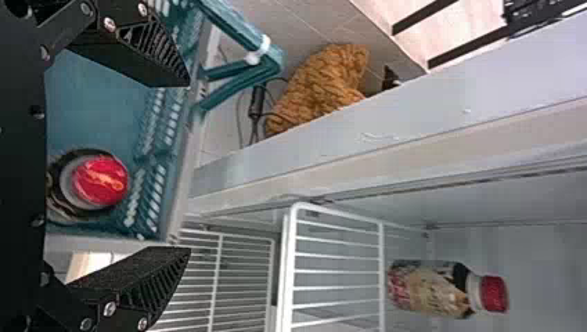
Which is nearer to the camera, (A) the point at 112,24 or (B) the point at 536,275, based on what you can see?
(A) the point at 112,24

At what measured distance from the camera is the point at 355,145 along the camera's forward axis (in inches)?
8.13

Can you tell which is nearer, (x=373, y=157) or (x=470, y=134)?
(x=470, y=134)

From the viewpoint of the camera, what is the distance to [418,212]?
381mm

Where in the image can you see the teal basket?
[97,125]

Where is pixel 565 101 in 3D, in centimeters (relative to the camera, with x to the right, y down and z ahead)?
(11.4, -2.7, 12.8)

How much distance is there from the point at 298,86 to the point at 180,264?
1.05 metres

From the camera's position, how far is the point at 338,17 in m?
1.03

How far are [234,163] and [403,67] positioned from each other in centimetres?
110.8

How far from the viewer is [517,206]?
1.039 ft

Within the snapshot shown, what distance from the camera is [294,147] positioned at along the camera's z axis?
256mm

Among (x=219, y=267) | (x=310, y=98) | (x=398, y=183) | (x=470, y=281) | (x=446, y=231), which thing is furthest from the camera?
(x=310, y=98)

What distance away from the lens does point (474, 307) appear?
332 mm

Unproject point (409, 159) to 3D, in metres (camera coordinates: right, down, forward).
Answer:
(0.075, -0.003, 0.203)

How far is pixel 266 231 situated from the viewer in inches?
33.21

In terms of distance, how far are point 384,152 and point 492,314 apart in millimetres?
421

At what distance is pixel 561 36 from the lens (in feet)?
0.44

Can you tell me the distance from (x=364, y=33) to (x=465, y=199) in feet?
3.08
